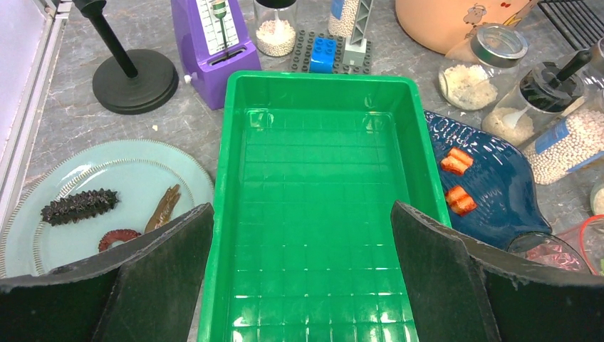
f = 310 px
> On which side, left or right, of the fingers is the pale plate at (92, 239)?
left
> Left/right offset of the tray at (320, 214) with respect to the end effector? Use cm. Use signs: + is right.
2.0
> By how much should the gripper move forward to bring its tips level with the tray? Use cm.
12.0
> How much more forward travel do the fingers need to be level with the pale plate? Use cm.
8.0
